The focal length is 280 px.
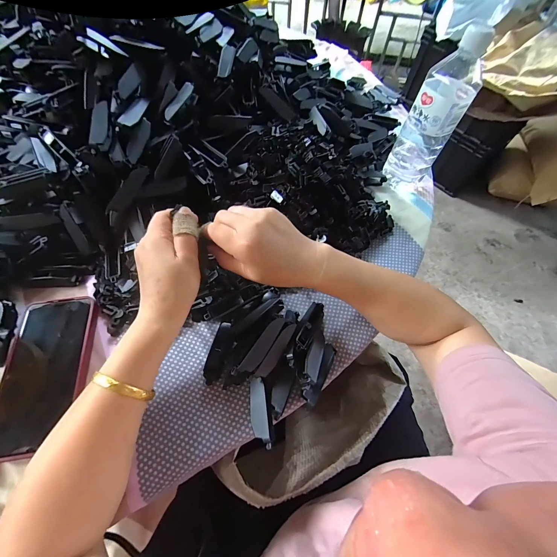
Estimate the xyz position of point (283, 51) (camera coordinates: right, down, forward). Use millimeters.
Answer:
(10, -418, 509)

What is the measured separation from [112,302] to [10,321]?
11.2 centimetres

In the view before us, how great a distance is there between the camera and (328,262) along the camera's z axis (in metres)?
0.277

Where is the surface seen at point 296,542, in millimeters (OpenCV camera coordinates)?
(18, 270, 282)

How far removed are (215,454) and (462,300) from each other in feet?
4.633

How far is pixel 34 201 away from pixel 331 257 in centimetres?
37.5

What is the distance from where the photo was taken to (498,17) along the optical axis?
123.0 cm

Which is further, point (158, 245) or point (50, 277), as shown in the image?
point (50, 277)

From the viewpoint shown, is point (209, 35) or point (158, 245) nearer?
point (158, 245)

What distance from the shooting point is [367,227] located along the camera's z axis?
0.395 m

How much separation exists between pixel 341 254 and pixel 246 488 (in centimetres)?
30.8

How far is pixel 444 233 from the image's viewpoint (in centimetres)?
151.2

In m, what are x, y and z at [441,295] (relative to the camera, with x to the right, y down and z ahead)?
(0.193, 0.020, 0.327)

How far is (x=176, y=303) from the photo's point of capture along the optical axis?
0.819 feet

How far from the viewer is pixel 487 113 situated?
121.9cm

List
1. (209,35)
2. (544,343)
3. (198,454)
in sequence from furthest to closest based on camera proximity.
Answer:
1. (544,343)
2. (209,35)
3. (198,454)

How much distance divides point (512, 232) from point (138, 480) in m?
2.051

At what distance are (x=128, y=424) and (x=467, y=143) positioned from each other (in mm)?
1944

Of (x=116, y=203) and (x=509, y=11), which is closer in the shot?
(x=116, y=203)

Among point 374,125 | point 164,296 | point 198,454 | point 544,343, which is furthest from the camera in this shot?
point 544,343

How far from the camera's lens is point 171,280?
246 mm

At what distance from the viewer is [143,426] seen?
0.280m

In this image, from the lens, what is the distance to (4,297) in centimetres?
33.0
